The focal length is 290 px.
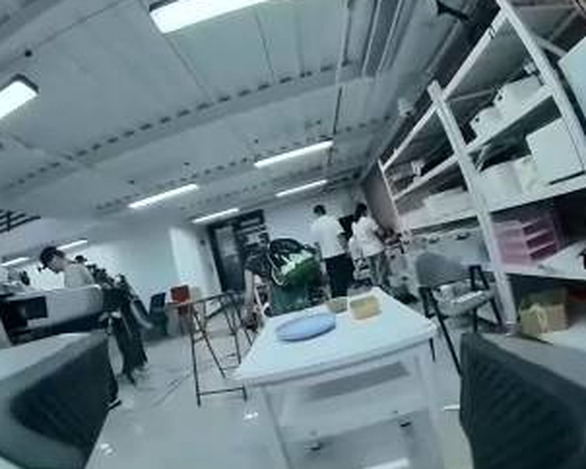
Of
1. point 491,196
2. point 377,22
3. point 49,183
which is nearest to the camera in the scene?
point 491,196

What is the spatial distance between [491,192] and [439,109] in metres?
0.733

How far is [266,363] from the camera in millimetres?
897

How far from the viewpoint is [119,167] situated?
3.784 metres

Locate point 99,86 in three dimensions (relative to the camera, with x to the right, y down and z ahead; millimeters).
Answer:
(-1742, -1295, 2116)

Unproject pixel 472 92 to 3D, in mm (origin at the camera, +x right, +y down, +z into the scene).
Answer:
(1367, -1035, 1852)

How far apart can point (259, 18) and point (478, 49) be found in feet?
5.312

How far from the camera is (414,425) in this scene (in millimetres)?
1457

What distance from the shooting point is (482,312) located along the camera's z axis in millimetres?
2254

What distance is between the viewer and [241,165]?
475.0 cm

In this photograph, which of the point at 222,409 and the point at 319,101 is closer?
the point at 222,409

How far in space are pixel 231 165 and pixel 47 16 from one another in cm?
375.2

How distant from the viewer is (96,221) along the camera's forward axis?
480.3cm

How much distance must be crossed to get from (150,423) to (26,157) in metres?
3.245

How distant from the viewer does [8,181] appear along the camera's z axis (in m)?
2.991

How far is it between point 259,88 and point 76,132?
6.962 feet

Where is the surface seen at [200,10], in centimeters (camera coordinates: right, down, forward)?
(-51.6, -124.4, 131.0)

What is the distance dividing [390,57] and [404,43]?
0.277 metres

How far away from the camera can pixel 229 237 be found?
4.866m

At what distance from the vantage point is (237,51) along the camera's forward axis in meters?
2.259

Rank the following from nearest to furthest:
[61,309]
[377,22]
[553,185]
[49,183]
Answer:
1. [61,309]
2. [553,185]
3. [377,22]
4. [49,183]

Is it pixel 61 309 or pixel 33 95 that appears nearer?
pixel 61 309
